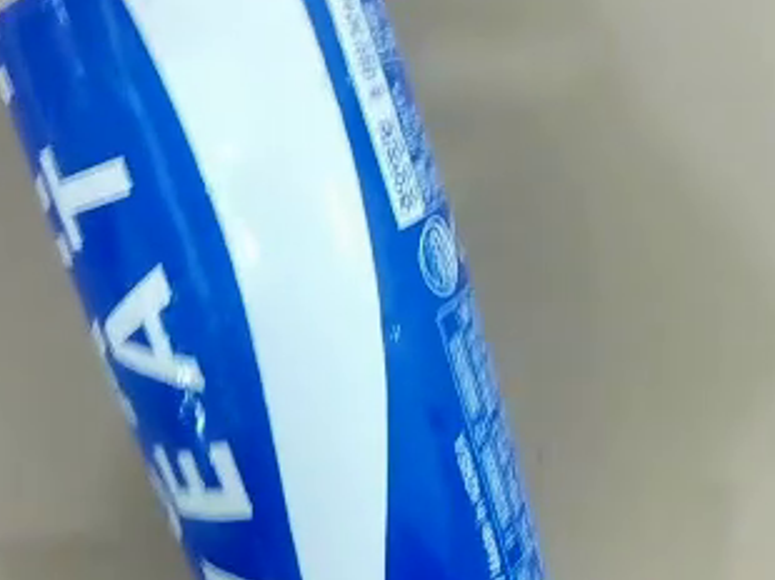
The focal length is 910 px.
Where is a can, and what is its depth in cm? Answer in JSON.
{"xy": [273, 356], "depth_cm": 10.0}
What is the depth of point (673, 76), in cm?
13.9
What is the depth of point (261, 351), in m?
0.100
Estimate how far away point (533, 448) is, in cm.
15.9
